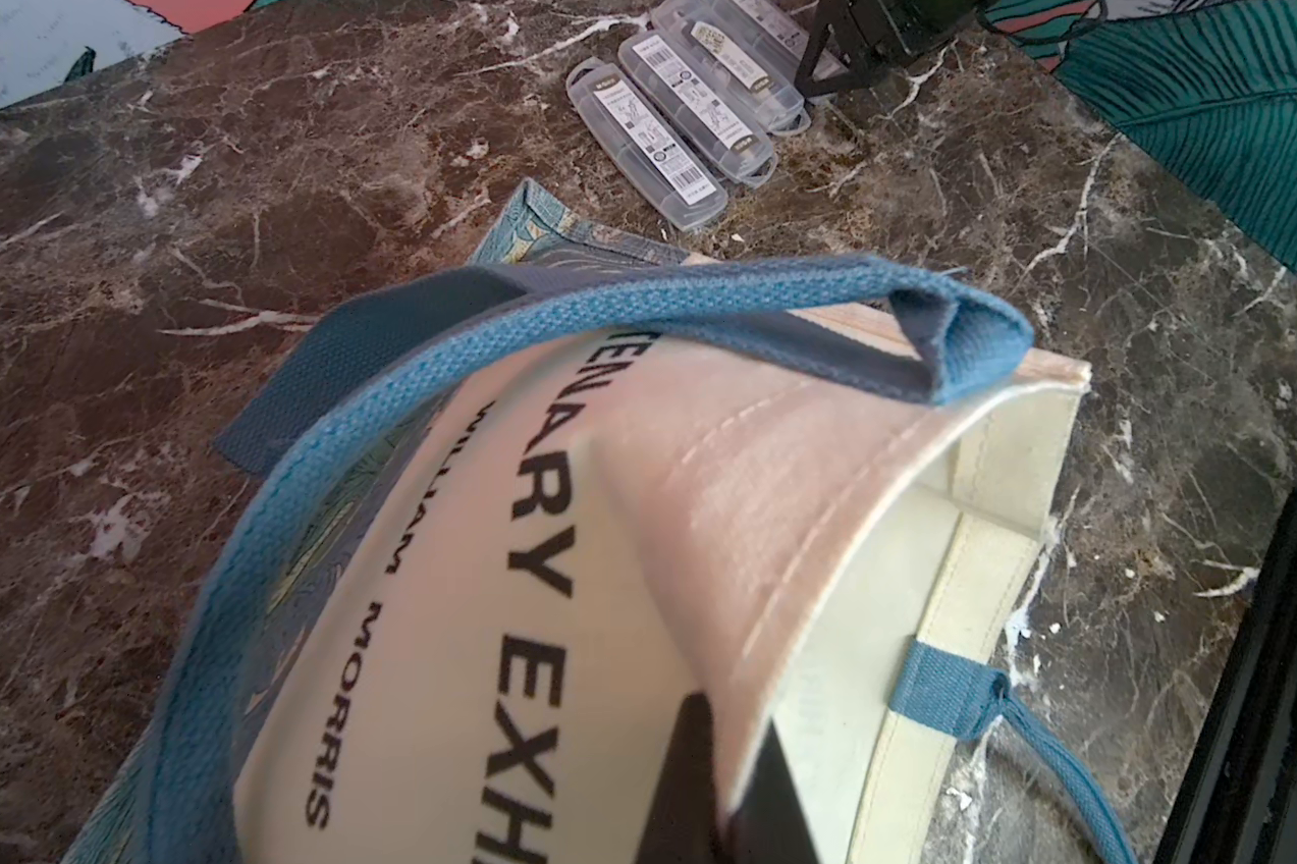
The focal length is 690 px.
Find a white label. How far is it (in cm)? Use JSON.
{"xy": [629, 109], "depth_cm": 46.9}
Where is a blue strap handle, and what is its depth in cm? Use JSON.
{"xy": [716, 304], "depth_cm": 11.7}
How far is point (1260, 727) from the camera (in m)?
0.39
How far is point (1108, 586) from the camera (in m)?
0.41
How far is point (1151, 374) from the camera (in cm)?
49.5
